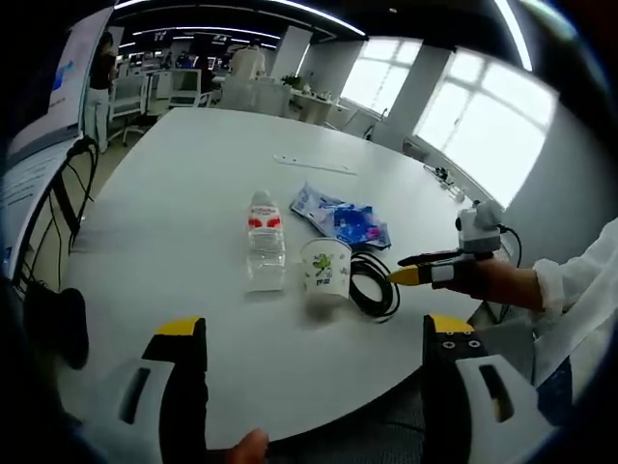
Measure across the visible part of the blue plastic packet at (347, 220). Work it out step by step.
Actual span ≈ 20.7 cm
Edges: (292, 202), (388, 235)
Span in the image = √((388 − 292)² + (235 − 202)²) = 102 px
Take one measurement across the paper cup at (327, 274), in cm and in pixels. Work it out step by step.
Actual span ≈ 5.8 cm
Edges: (303, 274), (349, 274)
Span in the image = 349 − 303 = 46 px
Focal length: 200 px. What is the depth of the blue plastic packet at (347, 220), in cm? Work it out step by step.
Depth = focal length × actual span ÷ span in the image = 200 × 20.7 ÷ 102 = 40.6 cm
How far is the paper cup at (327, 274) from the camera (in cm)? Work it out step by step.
Depth = focal length × actual span ÷ span in the image = 200 × 5.8 ÷ 46 = 25.2 cm
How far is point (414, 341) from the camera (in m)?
0.264
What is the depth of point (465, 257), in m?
0.231
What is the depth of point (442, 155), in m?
2.194
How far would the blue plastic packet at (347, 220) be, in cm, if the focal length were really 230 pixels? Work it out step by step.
Depth = focal length × actual span ÷ span in the image = 230 × 20.7 ÷ 102 = 46.7 cm
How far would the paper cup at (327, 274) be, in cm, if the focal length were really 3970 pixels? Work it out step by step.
Depth = focal length × actual span ÷ span in the image = 3970 × 5.8 ÷ 46 = 500.6 cm
